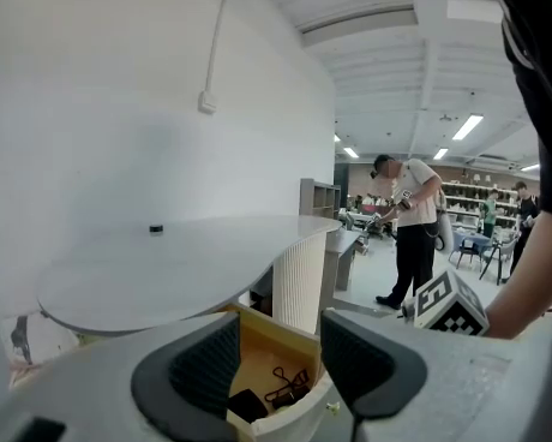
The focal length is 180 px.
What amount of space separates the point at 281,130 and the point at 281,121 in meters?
0.07

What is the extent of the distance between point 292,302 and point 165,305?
34.26 inches

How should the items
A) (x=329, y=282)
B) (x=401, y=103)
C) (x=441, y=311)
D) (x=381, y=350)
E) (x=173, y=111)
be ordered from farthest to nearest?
(x=401, y=103) → (x=329, y=282) → (x=173, y=111) → (x=441, y=311) → (x=381, y=350)

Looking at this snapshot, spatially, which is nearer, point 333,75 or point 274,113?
point 274,113

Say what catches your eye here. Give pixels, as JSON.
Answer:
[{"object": "drawer", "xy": [289, 426]}]

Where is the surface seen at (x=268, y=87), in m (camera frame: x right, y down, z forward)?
(-0.065, -0.977, 1.152)

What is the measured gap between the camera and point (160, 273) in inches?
11.80

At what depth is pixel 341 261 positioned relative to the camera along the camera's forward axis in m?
2.04

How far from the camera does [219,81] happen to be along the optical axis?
82.4cm

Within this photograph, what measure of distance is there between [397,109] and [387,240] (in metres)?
3.28

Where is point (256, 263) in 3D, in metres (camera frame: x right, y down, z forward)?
(-0.042, 0.089, 0.372)

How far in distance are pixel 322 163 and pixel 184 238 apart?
1.91m

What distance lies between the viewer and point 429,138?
11.740 feet

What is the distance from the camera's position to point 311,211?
1.62 meters

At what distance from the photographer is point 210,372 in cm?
7.7

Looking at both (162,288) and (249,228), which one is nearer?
(162,288)

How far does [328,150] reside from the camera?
223.6 centimetres

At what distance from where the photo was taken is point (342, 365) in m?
0.08
